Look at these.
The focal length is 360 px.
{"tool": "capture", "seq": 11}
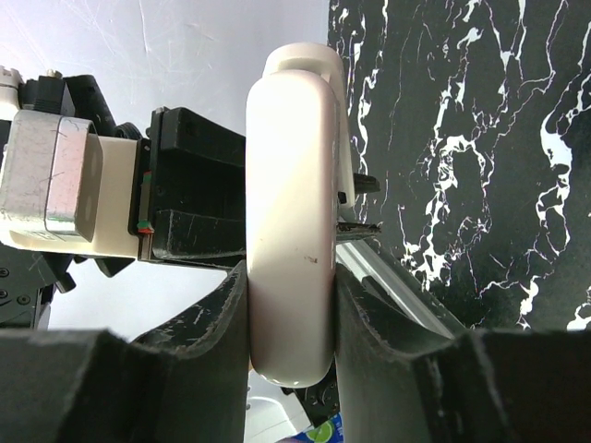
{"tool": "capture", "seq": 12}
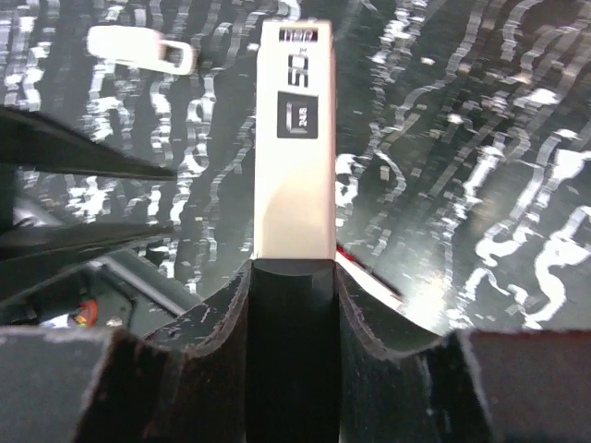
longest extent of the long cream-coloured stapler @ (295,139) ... 9.5 cm
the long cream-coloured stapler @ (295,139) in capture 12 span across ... 3.0 cm
